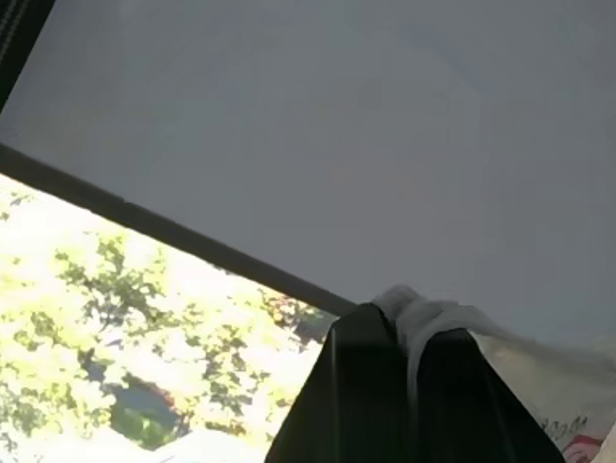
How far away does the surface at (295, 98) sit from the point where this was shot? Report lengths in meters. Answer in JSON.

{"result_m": 0.77}

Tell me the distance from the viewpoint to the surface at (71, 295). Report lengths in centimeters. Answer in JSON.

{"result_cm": 75}

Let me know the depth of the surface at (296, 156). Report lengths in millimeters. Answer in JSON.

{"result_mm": 792}

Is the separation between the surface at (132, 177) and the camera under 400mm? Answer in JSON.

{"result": false}

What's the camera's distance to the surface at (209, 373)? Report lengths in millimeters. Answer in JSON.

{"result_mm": 855}

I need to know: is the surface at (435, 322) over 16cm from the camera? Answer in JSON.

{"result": false}

